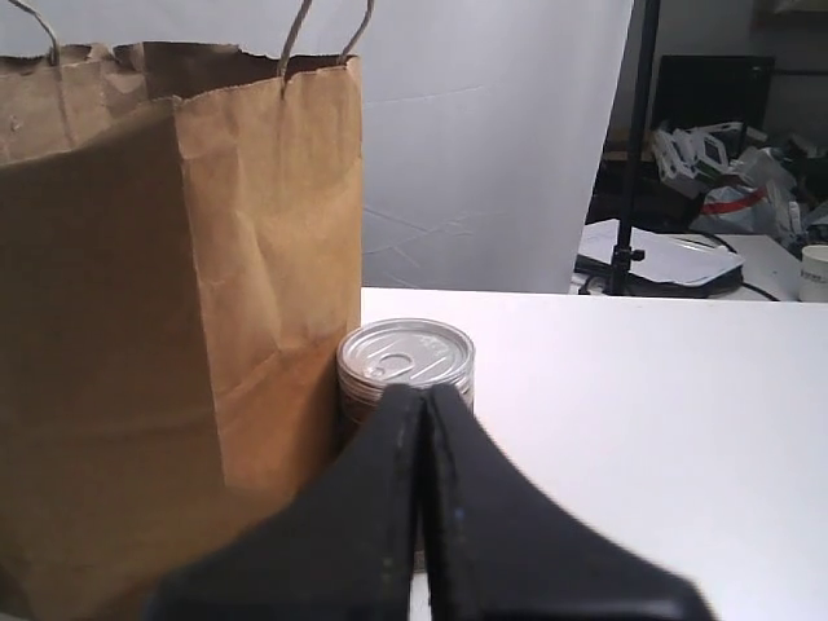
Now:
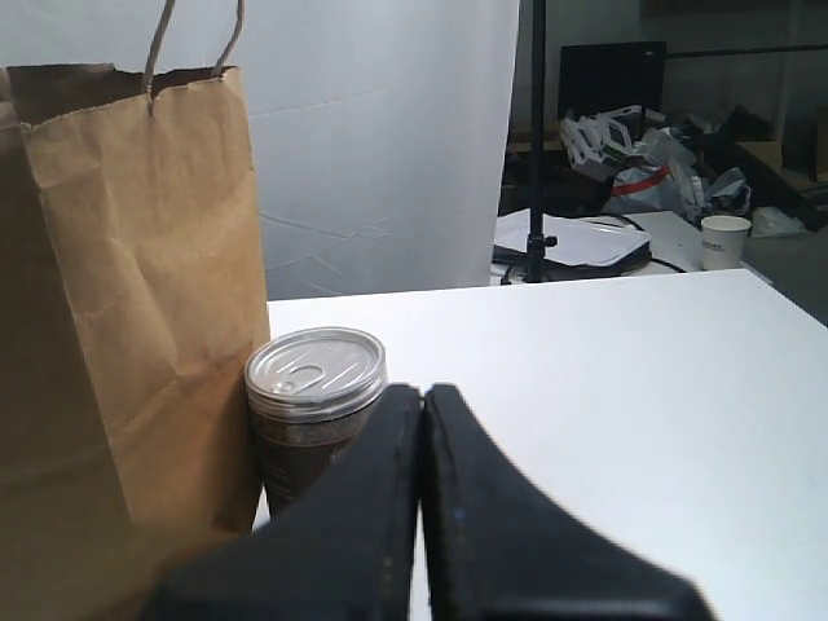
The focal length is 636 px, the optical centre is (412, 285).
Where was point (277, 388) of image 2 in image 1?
[368, 373]
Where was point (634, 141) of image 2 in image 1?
[731, 159]
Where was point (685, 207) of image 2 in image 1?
[779, 233]
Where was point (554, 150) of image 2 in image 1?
[646, 162]
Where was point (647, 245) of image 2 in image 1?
[739, 268]
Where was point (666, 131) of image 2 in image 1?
[767, 151]
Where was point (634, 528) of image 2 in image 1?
[713, 560]
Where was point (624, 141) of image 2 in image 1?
[719, 158]
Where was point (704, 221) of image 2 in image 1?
[805, 250]
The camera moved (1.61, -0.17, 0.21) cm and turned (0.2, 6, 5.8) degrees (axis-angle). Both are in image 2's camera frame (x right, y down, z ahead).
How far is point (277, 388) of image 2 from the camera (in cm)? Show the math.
Same point in image 1: (368, 373)
Lens distortion: small
Corrected for the turn = (368, 373) rotated by (-0.2, -6, -5.8) degrees = (310, 384)
Parallax in x = 310 - 277 = 33 px
Pixels from centre = 310 - 412 = -102 px
Depth = (focal length * move right - pixels from centre * move ahead) / parallax = (636 * 1.61 - (-102) * 0.21) / 33 = (1023.96 - (-21.42)) / 33 = 1045.38 / 33 = 31.7 cm
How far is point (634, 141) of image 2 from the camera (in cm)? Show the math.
Same point in image 1: (731, 159)
Lens distortion: small
Corrected for the turn = (731, 159) rotated by (-0.2, -6, -5.8) degrees = (638, 140)
Parallax in x = 638 - 634 = 4 px, too small to triangulate
Estimated depth ≈ 322.8 cm
